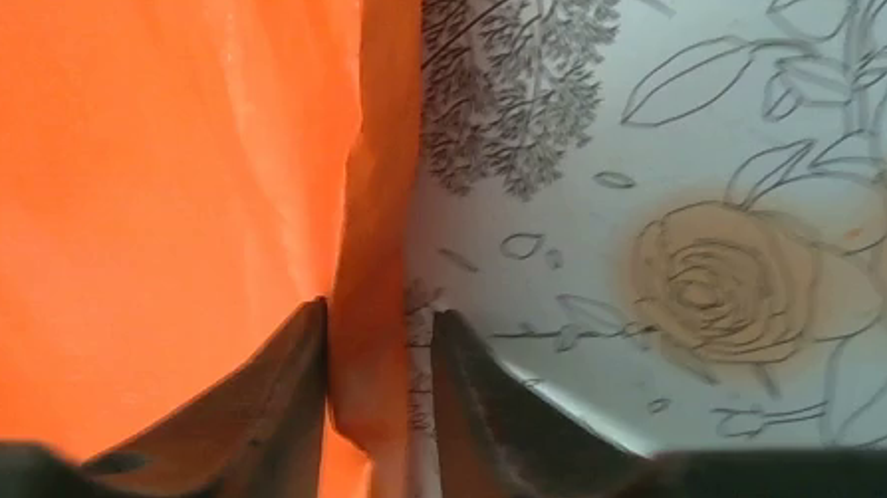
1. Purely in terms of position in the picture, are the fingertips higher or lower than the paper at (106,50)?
lower
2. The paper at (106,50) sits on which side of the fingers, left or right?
left
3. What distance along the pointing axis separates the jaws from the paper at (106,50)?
2.4 inches
